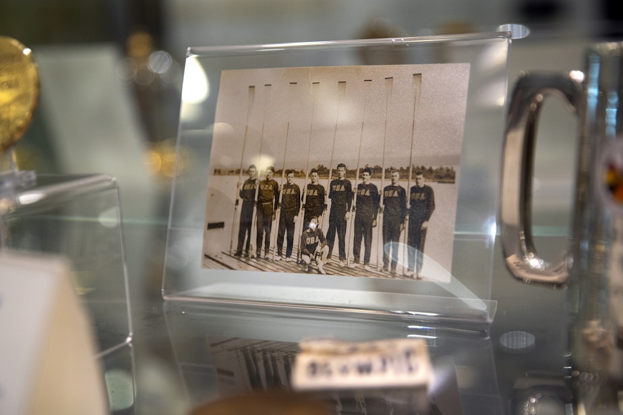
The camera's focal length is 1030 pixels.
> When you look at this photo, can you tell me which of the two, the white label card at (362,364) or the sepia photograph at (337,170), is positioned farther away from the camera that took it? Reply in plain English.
Given the white label card at (362,364) and the sepia photograph at (337,170), the farther one from the lens is the sepia photograph.
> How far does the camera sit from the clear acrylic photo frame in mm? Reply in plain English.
The clear acrylic photo frame is at a depth of 507 millimetres.
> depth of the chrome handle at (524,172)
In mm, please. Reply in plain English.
Measured from the camera, the chrome handle at (524,172) is 468 millimetres away.
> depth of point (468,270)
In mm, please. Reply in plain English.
From the lens, point (468,270) is about 479 millimetres away.
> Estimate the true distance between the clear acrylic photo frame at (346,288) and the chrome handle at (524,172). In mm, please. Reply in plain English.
The estimated distance from the chrome handle at (524,172) to the clear acrylic photo frame at (346,288) is 105 millimetres.
